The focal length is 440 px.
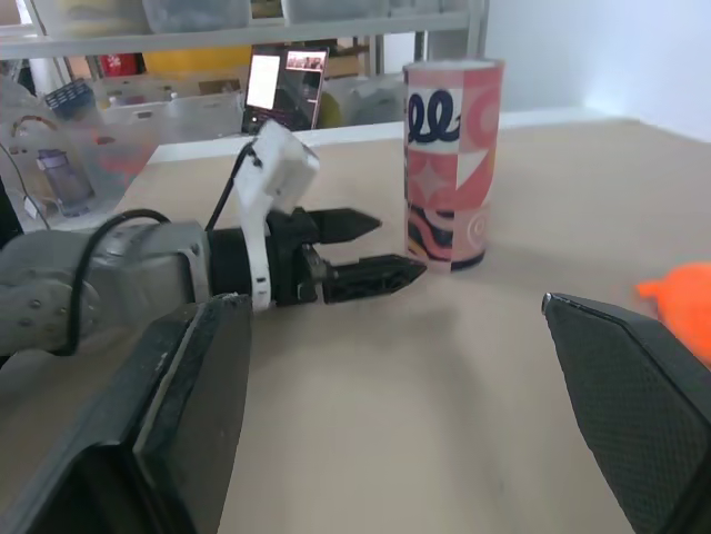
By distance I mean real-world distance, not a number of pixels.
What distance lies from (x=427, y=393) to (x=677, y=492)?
0.19 m

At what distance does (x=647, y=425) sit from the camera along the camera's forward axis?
6.7 centimetres

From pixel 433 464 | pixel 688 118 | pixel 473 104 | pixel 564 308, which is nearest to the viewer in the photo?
pixel 564 308

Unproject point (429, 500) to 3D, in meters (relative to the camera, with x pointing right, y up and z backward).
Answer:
(0.032, -0.103, -0.193)

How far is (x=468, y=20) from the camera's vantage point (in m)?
0.93

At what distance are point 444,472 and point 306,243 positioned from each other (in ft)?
0.52

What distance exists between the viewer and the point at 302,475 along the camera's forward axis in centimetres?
20.5

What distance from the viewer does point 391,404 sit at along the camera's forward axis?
0.24 meters

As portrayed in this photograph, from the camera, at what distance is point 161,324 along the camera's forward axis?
75 millimetres

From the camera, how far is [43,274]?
0.22m

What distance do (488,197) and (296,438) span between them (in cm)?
21.8

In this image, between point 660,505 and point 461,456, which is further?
point 461,456

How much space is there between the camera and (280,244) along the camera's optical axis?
0.904ft

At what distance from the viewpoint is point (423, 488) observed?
0.648 feet

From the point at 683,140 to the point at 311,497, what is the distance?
751mm

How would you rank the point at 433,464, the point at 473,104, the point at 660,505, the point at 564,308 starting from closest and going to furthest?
the point at 660,505
the point at 564,308
the point at 433,464
the point at 473,104

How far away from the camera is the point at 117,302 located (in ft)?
0.80

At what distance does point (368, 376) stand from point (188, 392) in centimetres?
20.4

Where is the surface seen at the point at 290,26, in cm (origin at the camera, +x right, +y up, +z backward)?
(-13.7, 49.6, -88.2)

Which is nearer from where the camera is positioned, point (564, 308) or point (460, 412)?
point (564, 308)

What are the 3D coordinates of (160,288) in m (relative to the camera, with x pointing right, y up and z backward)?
(-0.114, -0.011, -0.250)

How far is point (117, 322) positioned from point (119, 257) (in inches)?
1.47

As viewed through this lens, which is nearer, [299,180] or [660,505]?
[660,505]
